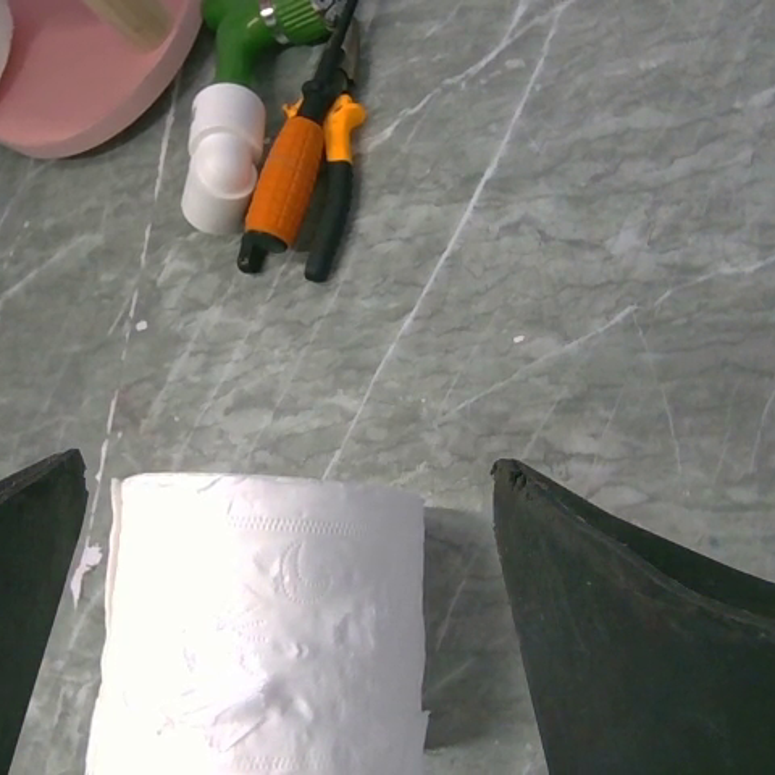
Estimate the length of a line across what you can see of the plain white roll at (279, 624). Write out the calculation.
True size ≈ 10.6 cm
Edge pixels: (107, 624), (423, 624)
Size in pixels = 423 − 107 = 316 px
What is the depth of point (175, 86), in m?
0.420
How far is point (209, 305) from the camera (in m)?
0.372
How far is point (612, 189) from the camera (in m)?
0.297
